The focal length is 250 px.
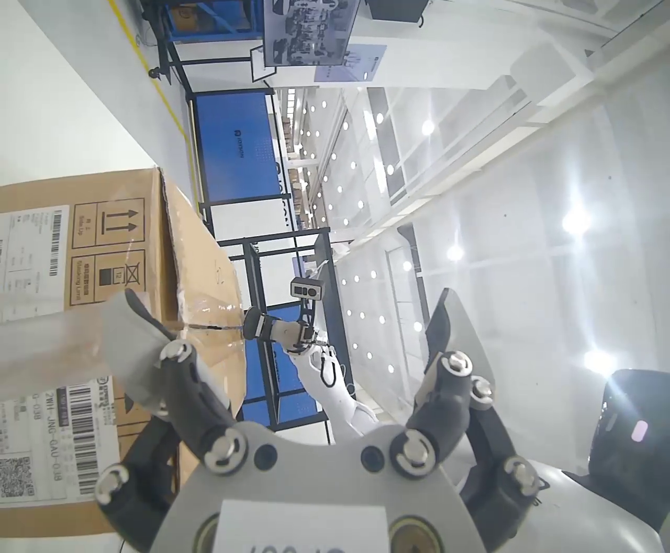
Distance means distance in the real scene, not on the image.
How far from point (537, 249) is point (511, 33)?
9.846 ft

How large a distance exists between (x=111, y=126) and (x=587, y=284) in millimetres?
5152

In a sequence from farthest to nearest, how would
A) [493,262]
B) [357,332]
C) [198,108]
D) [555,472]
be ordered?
[357,332], [493,262], [198,108], [555,472]

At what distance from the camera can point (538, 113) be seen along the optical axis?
342.5cm

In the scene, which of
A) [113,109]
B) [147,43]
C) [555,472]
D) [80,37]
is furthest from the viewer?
[147,43]

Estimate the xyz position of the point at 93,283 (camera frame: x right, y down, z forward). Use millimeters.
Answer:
(-148, 1, 157)

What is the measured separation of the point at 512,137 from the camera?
374.9cm

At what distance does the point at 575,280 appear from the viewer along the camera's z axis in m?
3.46

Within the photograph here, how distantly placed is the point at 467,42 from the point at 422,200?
235.9 centimetres

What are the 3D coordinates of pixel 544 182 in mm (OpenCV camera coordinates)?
(3509, -1542, 3704)

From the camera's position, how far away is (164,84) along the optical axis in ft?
7.79

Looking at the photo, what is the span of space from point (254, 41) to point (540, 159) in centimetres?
439.7

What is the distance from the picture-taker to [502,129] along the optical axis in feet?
11.88

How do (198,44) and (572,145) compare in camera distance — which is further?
(572,145)

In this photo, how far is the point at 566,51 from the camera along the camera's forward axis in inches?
114.19

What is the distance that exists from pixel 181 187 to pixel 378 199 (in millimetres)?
3829

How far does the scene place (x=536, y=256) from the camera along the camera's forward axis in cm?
376.6

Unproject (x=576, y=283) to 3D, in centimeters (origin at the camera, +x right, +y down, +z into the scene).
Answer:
(377.2, 2.6, 345.7)

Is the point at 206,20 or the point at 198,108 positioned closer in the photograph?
the point at 206,20

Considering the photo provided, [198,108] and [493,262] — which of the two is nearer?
[198,108]

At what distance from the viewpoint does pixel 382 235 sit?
228.08 inches

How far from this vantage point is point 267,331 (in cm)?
46.3

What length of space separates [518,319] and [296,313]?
3.72 meters
